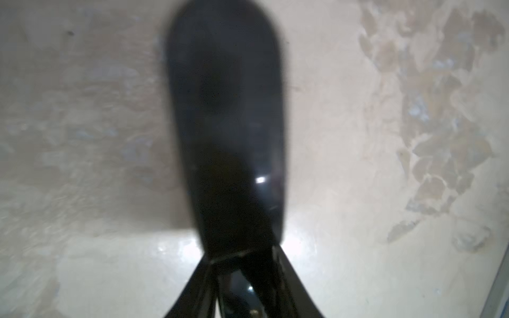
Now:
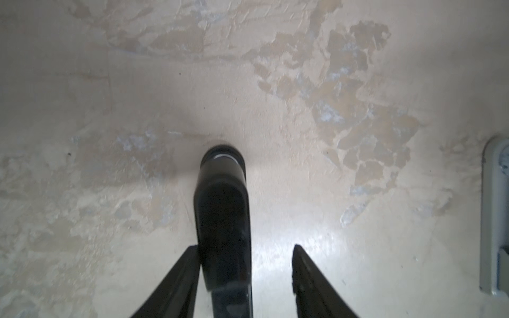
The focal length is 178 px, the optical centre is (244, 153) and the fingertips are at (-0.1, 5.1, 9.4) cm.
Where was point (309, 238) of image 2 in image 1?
[351, 246]
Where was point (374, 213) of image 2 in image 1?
[420, 235]
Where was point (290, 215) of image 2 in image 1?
[342, 215]
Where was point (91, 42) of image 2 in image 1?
out of view
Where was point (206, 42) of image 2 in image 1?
out of view
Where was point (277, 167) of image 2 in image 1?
[345, 153]
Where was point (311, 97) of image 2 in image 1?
[408, 81]
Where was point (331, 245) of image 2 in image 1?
[370, 259]
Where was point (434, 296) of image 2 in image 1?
out of view
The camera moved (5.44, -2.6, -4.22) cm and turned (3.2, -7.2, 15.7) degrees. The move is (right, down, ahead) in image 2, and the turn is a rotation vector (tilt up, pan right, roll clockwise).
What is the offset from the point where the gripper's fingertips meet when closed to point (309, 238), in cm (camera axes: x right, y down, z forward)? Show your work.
Same point in image 1: (351, 246)
Lens distortion: small
Corrected for the turn = (351, 246) rotated by (-3.2, 7.2, -15.7) degrees = (414, 229)
Parallax in x = 414 − 309 = 105 px
Pixels from centre = 414 − 244 = 170 px
Depth = (focal length × move right − pixels from centre × move ahead) ÷ parallax = (178 × 5.44 − 170 × (-4.22)) ÷ 105 = (968.32 − (-717.4)) ÷ 105 = 1685.72 ÷ 105 = 16.1 cm
Right of the camera ≈ 5.9 cm
Down from the camera ≈ 7.2 cm
From the fingertips = (right, down, depth) − fingertips = (5.9, 7.2, 16.1) − (-0.1, 5.1, 9.4) = (6.0, 2.1, 6.7) cm
Would the fingertips close on that exact spot? no
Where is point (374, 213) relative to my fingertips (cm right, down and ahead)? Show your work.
Same point in image 1: (420, 235)
Lens distortion: small
Corrected for the turn = (420, 235) rotated by (-3.2, 7.2, -15.7) degrees = (497, 197)
Parallax in x = 497 − 374 = 123 px
Pixels from centre = 497 − 244 = 253 px
Depth = (focal length × move right − pixels from centre × move ahead) ÷ parallax = (178 × 5.44 − 253 × (-4.22)) ÷ 123 = (968.32 − (-1067.66)) ÷ 123 = 2035.98 ÷ 123 = 16.6 cm
Right of the camera ≈ 12.2 cm
Down from the camera ≈ 5.3 cm
From the fingertips = (right, down, depth) − fingertips = (12.2, 5.3, 16.6) − (-0.1, 5.1, 9.4) = (12.3, 0.2, 7.2) cm
Would the fingertips close on that exact spot? no
